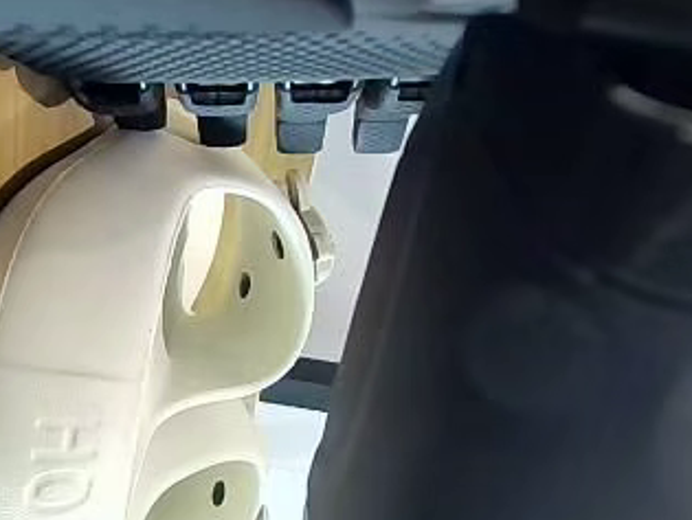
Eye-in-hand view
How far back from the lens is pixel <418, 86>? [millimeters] approximately 97 mm
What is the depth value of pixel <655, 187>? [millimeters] approximately 48 mm
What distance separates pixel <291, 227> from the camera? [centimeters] approximately 17.0 cm
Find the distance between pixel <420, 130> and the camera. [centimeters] approximately 6.2 cm
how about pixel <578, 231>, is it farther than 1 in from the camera yes
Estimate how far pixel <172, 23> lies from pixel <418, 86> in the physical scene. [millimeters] approximately 47 mm
